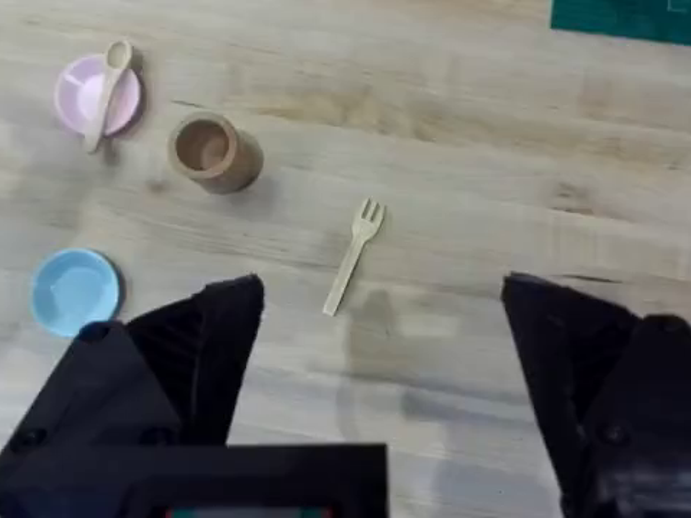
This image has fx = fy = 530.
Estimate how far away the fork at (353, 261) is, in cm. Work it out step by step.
True span ≈ 10.6 cm
Edges: (337, 310), (375, 200)
Span in pixels = sqrt((375 - 337)^2 + (310 - 200)^2) = 116 px
Depth = focal length * true span / span in pixels = 530 * 10.6 / 116 = 48.4 cm
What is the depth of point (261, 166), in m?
0.488
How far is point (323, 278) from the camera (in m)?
0.479
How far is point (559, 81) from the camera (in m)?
0.497
